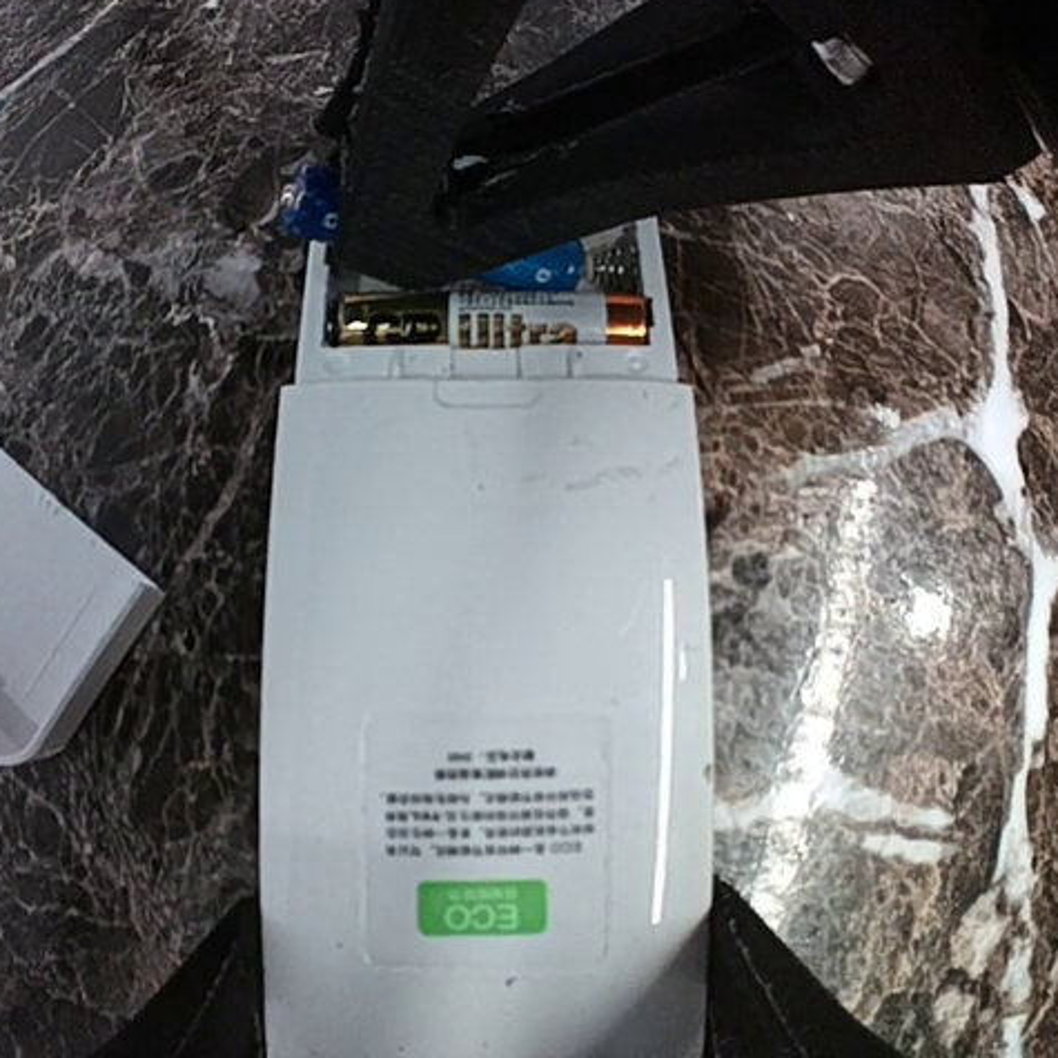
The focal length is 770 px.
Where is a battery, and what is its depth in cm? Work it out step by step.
Location: (464, 317)
Opposite edges: (335, 320), (651, 320)
Size in the image = 651 - 335 = 316 px
Real size ≈ 4.3 cm
Distance from the camera = focal length · real size / size in the image = 770 · 4.3 / 316 = 10.5 cm
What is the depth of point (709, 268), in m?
0.116
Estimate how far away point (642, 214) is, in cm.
7.9
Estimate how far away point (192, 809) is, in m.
0.101
